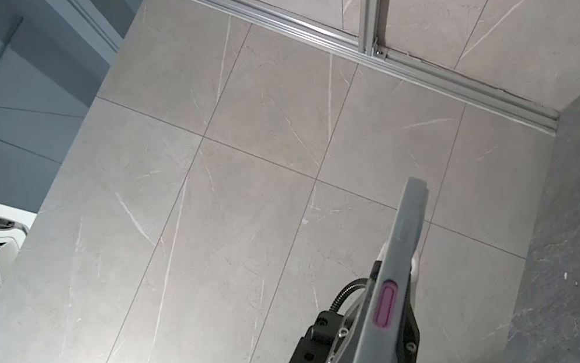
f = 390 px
what depth is pixel [132, 246] at Answer: 33.2 inches.
What's the camera's distance to pixel [148, 14]? Answer: 38.4 inches.
Tell me if pixel [118, 308] is beyond 70 inches from the camera. Answer: No.
What depth does the camera see pixel [504, 156] at? Answer: 30.5 inches.
For the log: distance between pixel [148, 14] and pixel [287, 305]? Answer: 26.5 inches.
From this vantage point, how far off is pixel [355, 273]? Answer: 29.9 inches.
